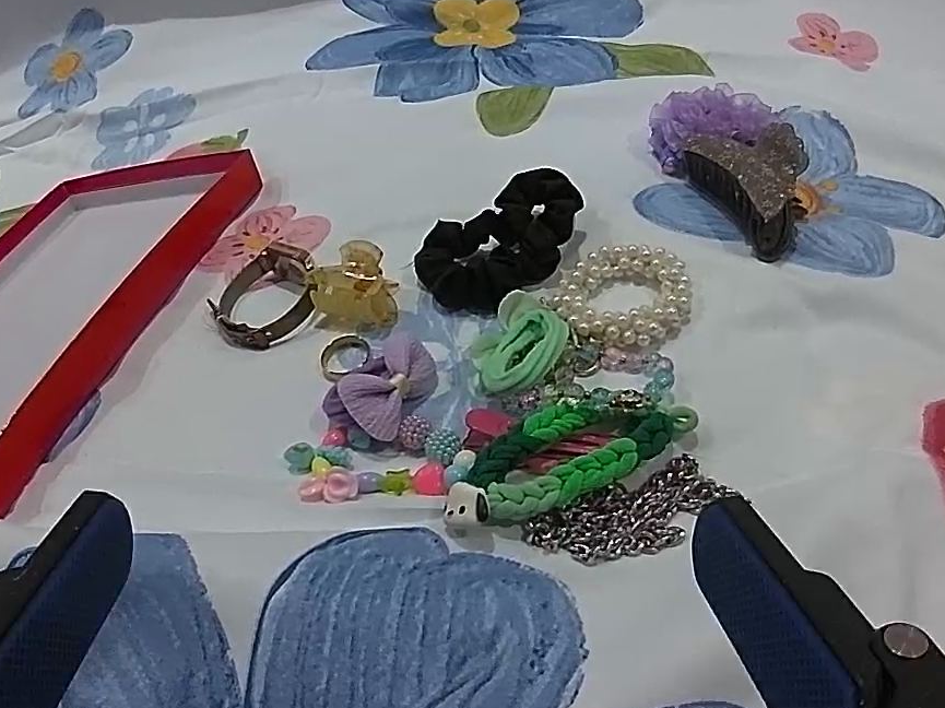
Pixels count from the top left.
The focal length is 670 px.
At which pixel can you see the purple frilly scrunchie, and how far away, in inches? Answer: (696, 122), 14 in
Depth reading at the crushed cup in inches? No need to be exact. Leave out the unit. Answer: can't see any crushed cup
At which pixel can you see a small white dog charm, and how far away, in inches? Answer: (465, 508), 8 in
